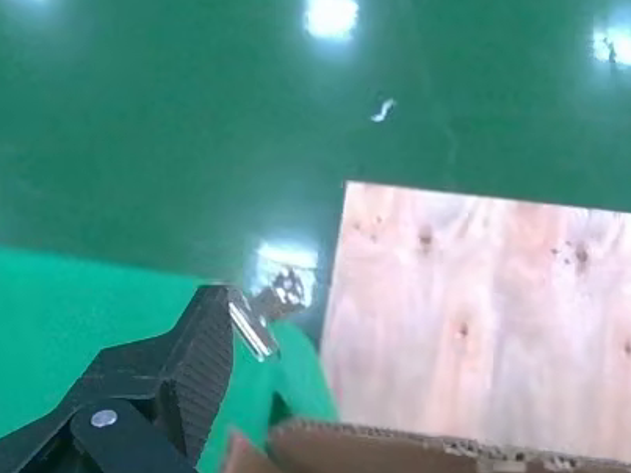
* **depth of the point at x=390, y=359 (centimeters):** 55
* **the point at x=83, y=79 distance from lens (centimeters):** 68
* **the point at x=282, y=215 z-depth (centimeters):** 61
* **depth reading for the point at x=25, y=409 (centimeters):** 55
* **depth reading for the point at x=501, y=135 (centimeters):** 62
